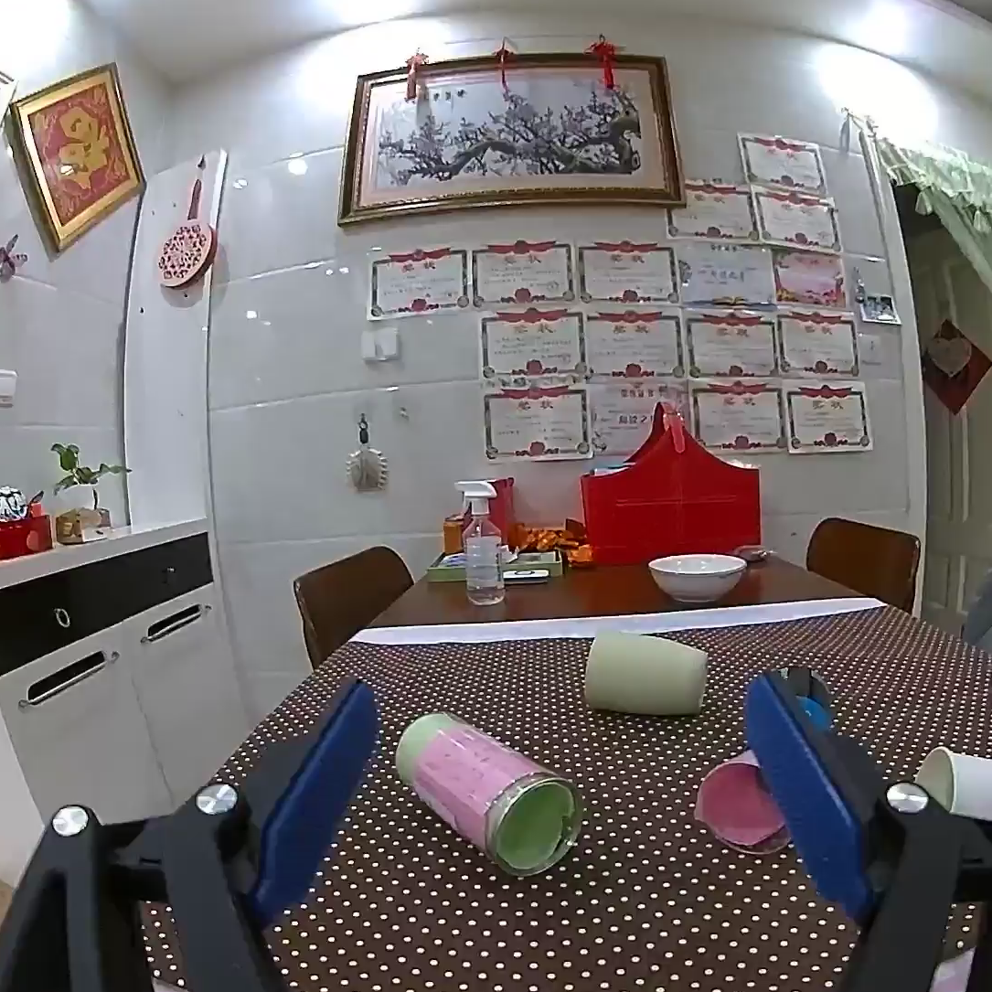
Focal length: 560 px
Prompt: Is the pale green cup too wide for fingers limited to a 4 inches opening? Return a boolean.
Response: False

Prompt: Which direction, right or left, would a robot push the white cabinet near (87, 636) to get it to the pale green cup?
Response: Right

Prompt: Imagine the robot picked up the polka-dot cloth near (555, 957) and placed it at the white cabinet near (87, 636). Would it have moved the object closer to the camera or farther from the camera?
Response: Farther

